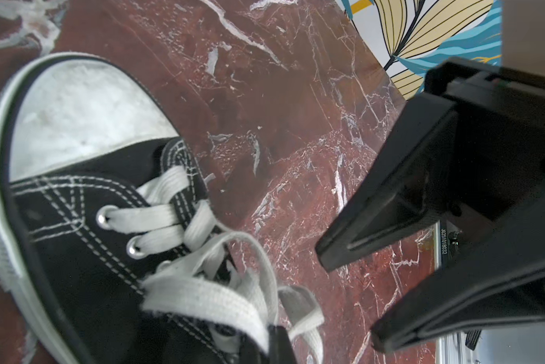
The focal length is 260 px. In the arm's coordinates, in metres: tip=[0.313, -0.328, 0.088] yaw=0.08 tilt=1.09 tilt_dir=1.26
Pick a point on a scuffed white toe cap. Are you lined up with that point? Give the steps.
Scuffed white toe cap: at (87, 112)
Where the gripper would land if lowered straight down: (212, 336)
Offset right in the image ≈ -0.075 m
Offset up in the image ≈ 0.079 m
Image right, in the arm's axes = (cos(yaw), sin(yaw)) = (cos(0.08), sin(0.08)) = (0.997, 0.080)
Image up, in the arm's axes = (-sin(yaw), cos(yaw)) = (-0.080, 0.997)
Move = offset right × image right + offset up × image up = -0.075 × (0.997, 0.080) + 0.079 × (-0.080, 0.997) = (-0.081, 0.073) m
Target = tip + move = (0.313, -0.328) + (-0.081, 0.073) = (0.232, -0.255) m
Distance to move = √((-0.081)² + 0.073²) = 0.109 m
Lined up (within 0.02 m)? 0.109 ≥ 0.02, so no
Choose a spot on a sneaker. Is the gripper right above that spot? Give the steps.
Sneaker: at (108, 239)
Where the gripper would land if lowered straight down: (212, 336)
Offset right in the image ≈ -0.054 m
Offset up in the image ≈ 0.033 m
Image right, in the arm's axes = (cos(yaw), sin(yaw)) = (cos(0.08), sin(0.08)) = (0.997, 0.080)
Image up, in the arm's axes = (-sin(yaw), cos(yaw)) = (-0.080, 0.997)
Move = offset right × image right + offset up × image up = -0.054 × (0.997, 0.080) + 0.033 × (-0.080, 0.997) = (-0.056, 0.029) m
Target = tip + move = (0.313, -0.328) + (-0.056, 0.029) = (0.257, -0.299) m
Distance to move = √((-0.056)² + 0.029²) = 0.063 m
Lined up (within 0.02 m)? 0.063 ≥ 0.02, so no
